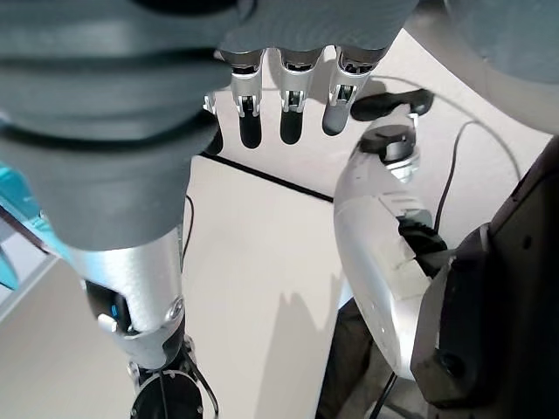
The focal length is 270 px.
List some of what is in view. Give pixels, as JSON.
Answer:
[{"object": "pale beige floor", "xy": [262, 262]}]

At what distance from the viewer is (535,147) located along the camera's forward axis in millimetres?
698

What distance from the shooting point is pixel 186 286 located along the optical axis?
0.791m

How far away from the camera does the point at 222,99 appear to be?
0.949 m

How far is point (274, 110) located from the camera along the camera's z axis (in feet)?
2.980
